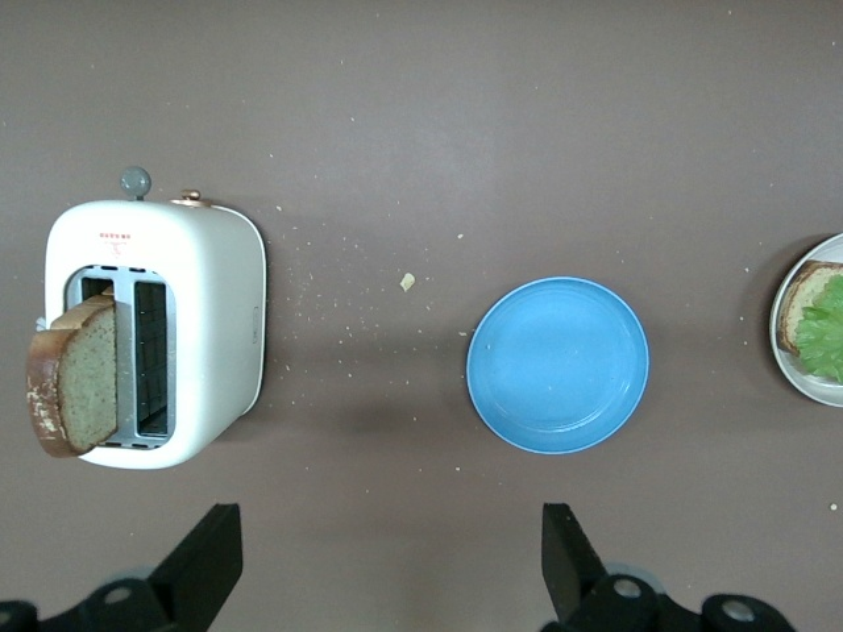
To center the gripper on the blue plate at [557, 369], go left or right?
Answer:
Right.
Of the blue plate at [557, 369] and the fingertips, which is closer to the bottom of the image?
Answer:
The fingertips.
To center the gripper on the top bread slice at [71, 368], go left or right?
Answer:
Left.
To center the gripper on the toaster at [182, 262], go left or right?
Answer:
Left.
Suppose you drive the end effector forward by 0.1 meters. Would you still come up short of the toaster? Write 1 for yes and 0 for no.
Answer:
1
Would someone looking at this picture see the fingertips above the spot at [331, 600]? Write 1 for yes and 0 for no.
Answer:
1.
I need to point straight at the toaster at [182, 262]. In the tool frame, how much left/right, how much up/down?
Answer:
Left 0.180 meters / up 0.088 meters.
